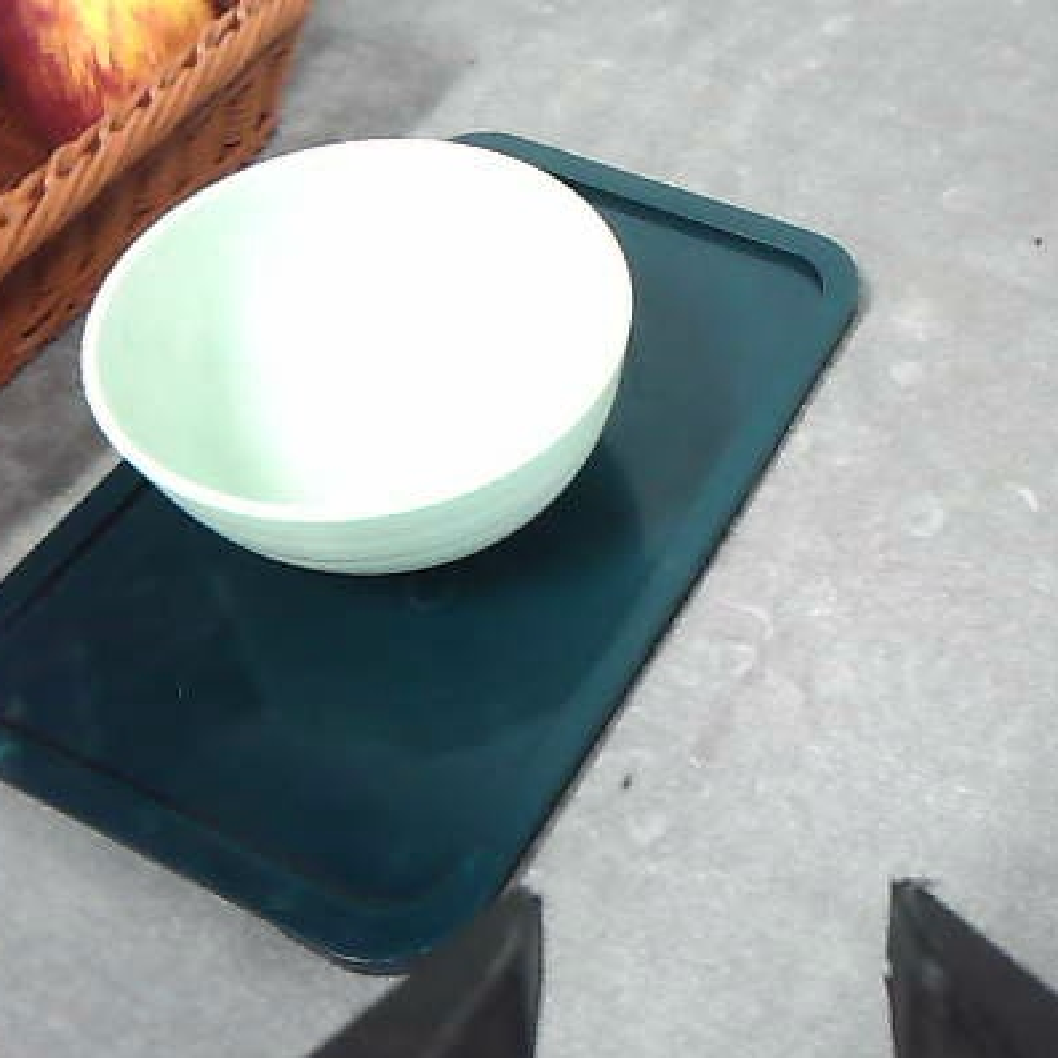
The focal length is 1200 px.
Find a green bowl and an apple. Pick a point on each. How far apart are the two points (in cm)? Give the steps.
Green bowl: at (361, 350), depth ≈ 35.0 cm
Apple: at (89, 41), depth ≈ 36.0 cm
Gap across the image ≈ 12.6 cm
Depth gap = 36.0 - 35.0 = 1.0 cm
Distance = sqrt(gap across the image^2 + depth gap^2) = sqrt(12.6^2 + 1.0^2) = 12.6 cm
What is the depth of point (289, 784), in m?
0.296
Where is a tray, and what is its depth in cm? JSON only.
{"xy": [238, 750], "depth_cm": 30.1}
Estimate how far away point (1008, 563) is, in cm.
33.7
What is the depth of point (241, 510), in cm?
26.7
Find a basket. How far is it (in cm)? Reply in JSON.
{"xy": [78, 201], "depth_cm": 33.5}
